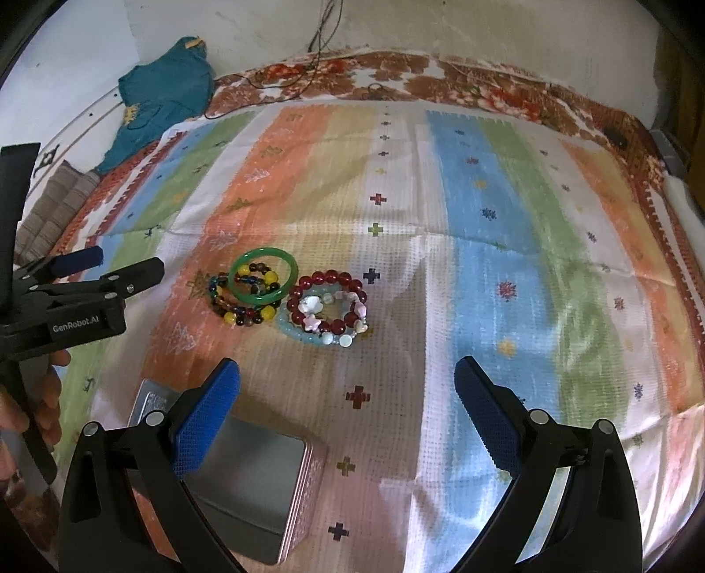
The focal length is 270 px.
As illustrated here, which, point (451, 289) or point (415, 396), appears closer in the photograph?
point (415, 396)

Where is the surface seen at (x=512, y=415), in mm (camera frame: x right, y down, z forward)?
(51, 40, 67)

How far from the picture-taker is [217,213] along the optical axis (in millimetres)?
336

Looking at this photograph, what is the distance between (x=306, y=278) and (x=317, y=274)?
11 mm

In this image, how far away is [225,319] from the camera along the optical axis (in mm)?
248

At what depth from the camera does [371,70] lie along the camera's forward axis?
578 millimetres

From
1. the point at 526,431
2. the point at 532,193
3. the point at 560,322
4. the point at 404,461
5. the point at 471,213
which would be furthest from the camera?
the point at 532,193

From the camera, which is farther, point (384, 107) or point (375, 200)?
point (384, 107)

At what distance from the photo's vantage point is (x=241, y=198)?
347 millimetres

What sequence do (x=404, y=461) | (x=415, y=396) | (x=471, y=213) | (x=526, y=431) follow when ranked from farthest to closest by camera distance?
(x=471, y=213)
(x=415, y=396)
(x=404, y=461)
(x=526, y=431)

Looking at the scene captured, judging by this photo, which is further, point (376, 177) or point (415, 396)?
point (376, 177)

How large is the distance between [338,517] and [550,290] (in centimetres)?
29.4

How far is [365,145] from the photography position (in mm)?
392

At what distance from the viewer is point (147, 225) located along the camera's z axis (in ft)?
1.12

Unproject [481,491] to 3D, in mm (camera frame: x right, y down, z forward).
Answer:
(101, 158, 149)

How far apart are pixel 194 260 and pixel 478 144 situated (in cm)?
48.4

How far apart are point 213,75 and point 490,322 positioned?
1145 mm

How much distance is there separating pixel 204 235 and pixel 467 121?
20.87 inches

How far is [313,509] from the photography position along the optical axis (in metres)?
0.15

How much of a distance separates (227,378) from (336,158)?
1.194 ft

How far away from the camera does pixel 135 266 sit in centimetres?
12.5

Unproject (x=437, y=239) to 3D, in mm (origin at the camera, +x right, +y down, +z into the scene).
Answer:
(89, -50, 270)

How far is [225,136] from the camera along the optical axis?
1.528ft
